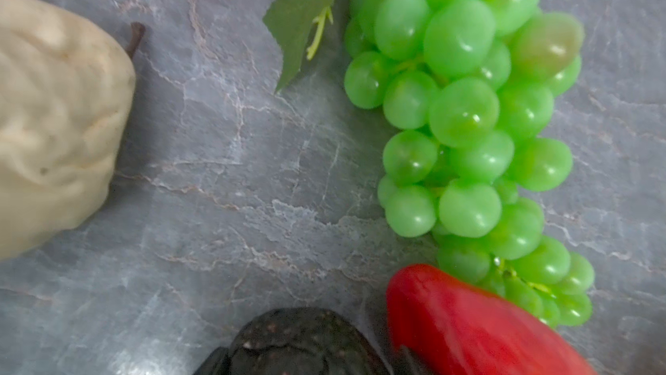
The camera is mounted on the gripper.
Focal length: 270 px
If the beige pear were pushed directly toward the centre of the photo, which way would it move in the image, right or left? Right.
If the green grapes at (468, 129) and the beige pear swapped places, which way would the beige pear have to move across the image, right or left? Right.
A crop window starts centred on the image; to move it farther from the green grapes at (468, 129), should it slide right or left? Left.
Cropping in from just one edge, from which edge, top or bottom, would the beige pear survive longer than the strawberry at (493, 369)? Bottom.
